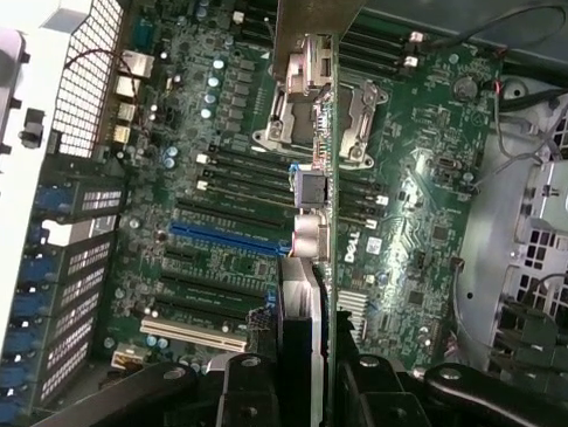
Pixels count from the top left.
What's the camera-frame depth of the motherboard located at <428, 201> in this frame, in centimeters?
Approx. 39.1 centimeters

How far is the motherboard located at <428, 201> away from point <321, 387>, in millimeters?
Approx. 299 millimeters

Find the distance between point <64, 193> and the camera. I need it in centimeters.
Approx. 26.3 centimeters

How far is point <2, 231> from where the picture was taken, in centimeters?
Approx. 22.3 centimeters

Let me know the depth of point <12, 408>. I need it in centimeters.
Approx. 26.1 centimeters

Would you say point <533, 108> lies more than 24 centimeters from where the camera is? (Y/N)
Y

